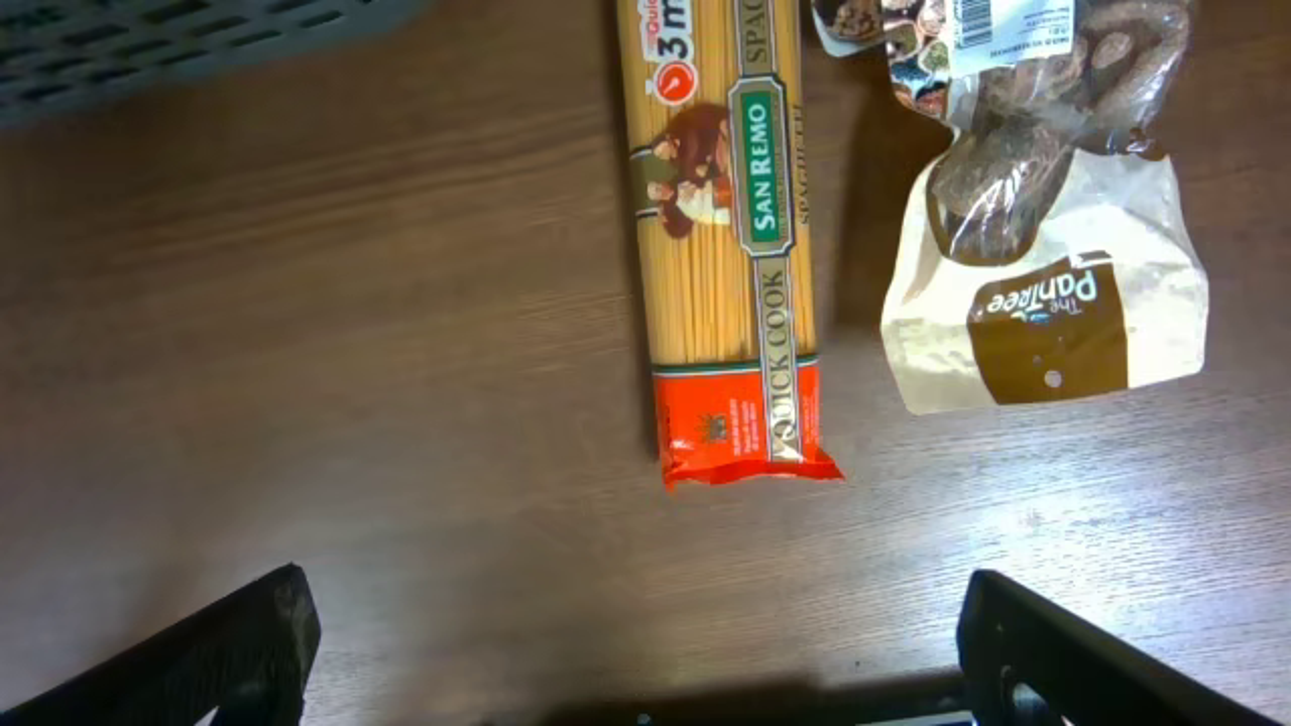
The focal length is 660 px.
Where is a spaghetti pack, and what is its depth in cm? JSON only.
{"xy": [731, 240], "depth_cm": 30.5}
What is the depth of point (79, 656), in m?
0.416
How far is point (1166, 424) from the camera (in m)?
0.327
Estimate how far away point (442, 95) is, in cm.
34.4
